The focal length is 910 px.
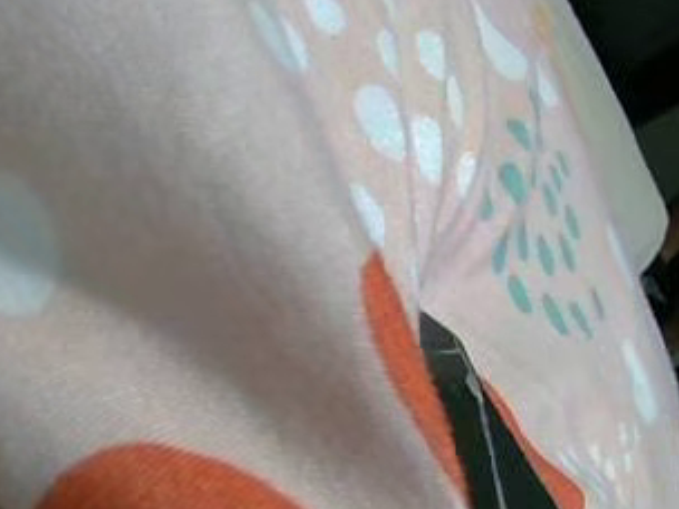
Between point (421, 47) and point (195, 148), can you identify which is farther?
point (421, 47)

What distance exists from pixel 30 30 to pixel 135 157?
12 millimetres

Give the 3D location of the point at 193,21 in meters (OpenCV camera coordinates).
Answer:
(-0.011, -0.017, 0.066)

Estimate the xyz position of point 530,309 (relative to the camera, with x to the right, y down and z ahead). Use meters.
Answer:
(0.032, 0.009, 0.157)

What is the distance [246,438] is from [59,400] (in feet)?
0.042

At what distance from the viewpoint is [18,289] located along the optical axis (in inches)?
2.53

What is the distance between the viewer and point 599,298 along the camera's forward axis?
0.182 m

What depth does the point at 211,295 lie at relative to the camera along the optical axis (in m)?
0.063

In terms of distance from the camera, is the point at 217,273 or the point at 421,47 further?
the point at 421,47

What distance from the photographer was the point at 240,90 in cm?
6.5

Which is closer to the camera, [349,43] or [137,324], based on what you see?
[137,324]

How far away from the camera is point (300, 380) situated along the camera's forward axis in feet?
0.208

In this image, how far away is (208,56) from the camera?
0.213 ft

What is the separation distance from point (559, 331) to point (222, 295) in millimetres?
112

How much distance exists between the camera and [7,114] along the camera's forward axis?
63 mm

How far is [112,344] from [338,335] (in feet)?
0.052

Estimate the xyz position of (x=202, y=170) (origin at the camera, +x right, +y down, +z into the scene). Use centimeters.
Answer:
(-0.9, -0.6, 6.2)

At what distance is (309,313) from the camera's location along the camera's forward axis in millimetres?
63

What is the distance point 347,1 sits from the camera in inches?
4.69
